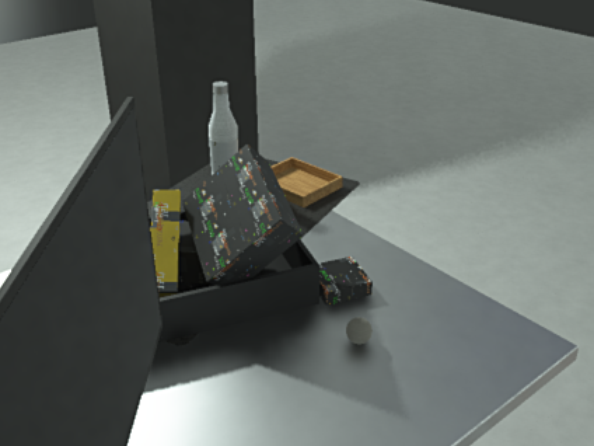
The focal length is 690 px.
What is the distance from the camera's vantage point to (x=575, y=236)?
8.978 feet

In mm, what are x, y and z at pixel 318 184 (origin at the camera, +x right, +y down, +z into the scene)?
(47, -84, 1500)

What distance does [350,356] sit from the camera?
1025 millimetres

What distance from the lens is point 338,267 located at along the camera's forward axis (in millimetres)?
1179

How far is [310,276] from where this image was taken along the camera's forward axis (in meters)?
1.102

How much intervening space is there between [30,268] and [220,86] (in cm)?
94.4

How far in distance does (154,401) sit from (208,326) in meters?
0.161

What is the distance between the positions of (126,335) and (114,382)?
0.199 ft

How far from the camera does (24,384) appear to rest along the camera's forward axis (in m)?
0.477

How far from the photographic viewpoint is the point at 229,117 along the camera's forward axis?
4.630ft

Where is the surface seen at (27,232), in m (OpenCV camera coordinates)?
(-1.094, 0.036, 2.793)

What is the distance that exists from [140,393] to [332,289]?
1.325 feet

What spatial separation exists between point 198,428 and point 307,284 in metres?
0.300

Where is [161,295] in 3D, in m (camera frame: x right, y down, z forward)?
(-0.208, 0.110, 1.060)

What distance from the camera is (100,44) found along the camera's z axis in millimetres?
2692

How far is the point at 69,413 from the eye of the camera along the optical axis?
56.8cm

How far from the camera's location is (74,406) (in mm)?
581
